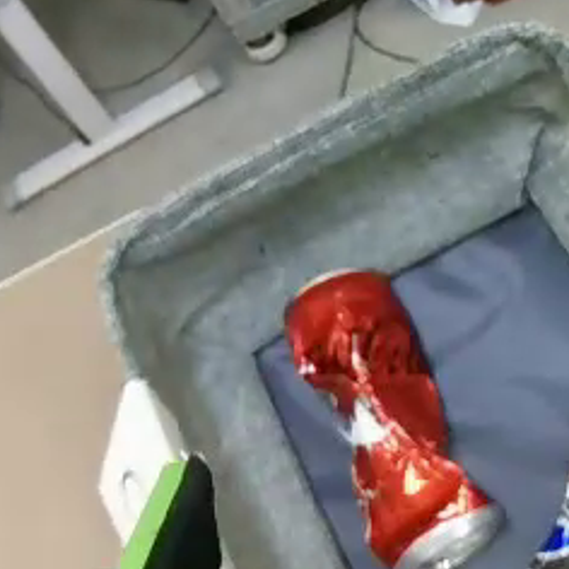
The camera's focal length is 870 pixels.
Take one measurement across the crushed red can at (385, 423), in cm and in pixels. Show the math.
True span ≈ 13.3 cm
Edges: (318, 281), (453, 567)
Apparent span = √((453 − 318)² + (567 − 281)²) = 316 px
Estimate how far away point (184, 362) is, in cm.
39.9
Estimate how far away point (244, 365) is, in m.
0.415
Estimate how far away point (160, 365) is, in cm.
36.8
